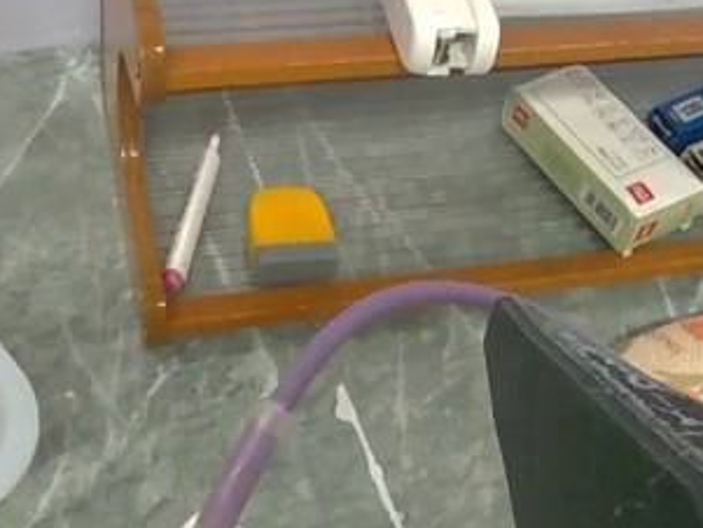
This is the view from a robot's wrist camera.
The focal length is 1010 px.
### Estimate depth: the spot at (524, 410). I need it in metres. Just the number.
0.134

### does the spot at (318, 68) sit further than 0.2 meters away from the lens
yes

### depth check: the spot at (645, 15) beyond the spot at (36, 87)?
no

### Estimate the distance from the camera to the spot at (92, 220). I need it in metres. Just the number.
0.552

